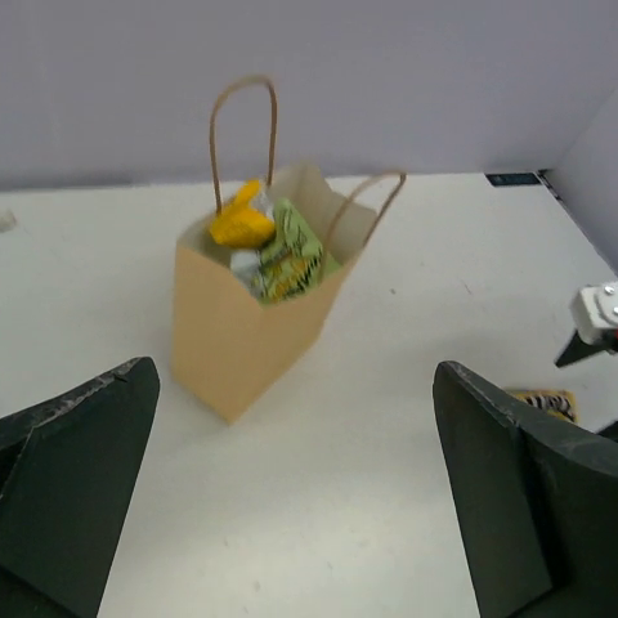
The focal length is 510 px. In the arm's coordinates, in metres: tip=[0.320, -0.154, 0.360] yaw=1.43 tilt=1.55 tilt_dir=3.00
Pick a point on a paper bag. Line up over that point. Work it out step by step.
Paper bag: at (246, 328)
Spot straight below the gripper: (203, 585)
Offset right in the image ≈ -0.001 m
Offset up in the image ≈ 0.138 m
Image right, in the arm's axes = (cos(yaw), sin(yaw)) = (cos(1.43), sin(1.43)) = (0.140, 0.990)
Image up, in the arm's axes = (-sin(yaw), cos(yaw)) = (-0.990, 0.140)
Move = offset right × image right + offset up × image up = -0.001 × (0.140, 0.990) + 0.138 × (-0.990, 0.140) = (-0.137, 0.018) m
New position = tip + move = (0.320, -0.154) + (-0.137, 0.018) = (0.183, -0.136) m
Distance to move = √((-0.137)² + 0.018²) = 0.138 m
Lined up before moving (within 0.02 m)? 0.138 ≥ 0.02, so no
